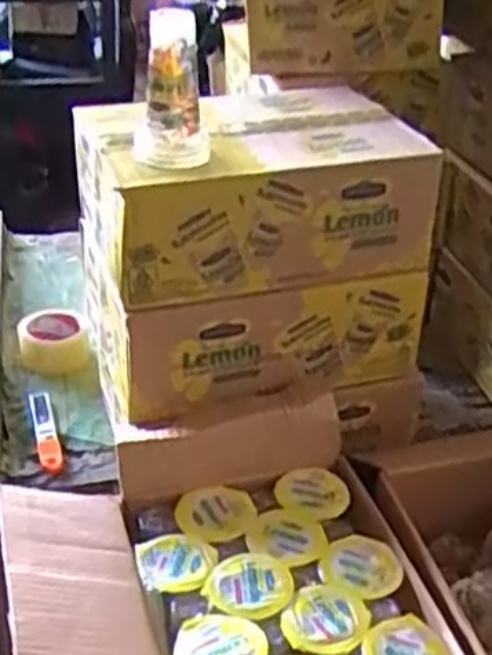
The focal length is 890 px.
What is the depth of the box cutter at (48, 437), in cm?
111.2
